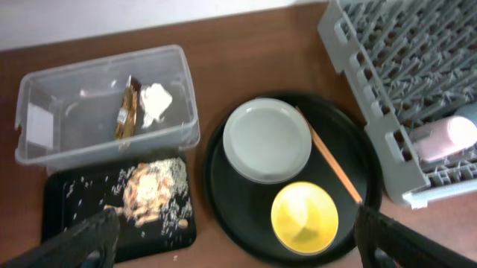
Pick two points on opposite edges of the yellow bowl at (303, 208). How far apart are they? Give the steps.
Physical size ≈ 11.9 cm
Opposite edges: (271, 218), (337, 218)
Apparent size = 337 − 271 = 66 px
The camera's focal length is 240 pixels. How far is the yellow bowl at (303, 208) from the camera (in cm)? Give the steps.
Distance = focal length × physical size ÷ apparent size = 240 × 11.9 ÷ 66 = 43.3 cm
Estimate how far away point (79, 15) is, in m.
0.589
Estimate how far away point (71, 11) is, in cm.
57.5
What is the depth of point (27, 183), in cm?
49.7
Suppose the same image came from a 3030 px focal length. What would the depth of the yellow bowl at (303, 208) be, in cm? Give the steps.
Distance = focal length × physical size ÷ apparent size = 3030 × 11.9 ÷ 66 = 546.3 cm
